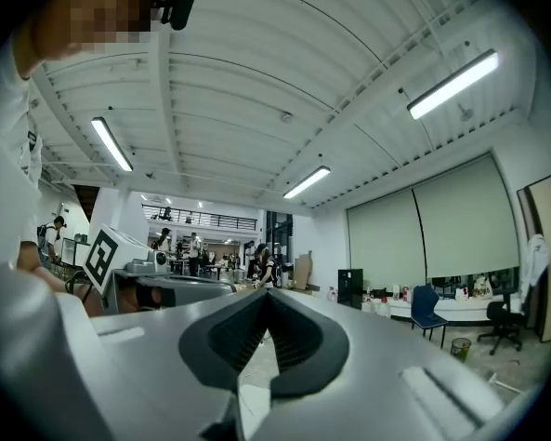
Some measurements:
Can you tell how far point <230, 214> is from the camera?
about 19.9 feet
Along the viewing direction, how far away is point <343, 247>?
about 11.9 feet
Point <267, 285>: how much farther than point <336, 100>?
about 3.8 feet
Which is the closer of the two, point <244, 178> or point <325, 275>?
point <244, 178>
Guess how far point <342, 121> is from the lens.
about 4.5 feet
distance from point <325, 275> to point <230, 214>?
about 14.9 feet
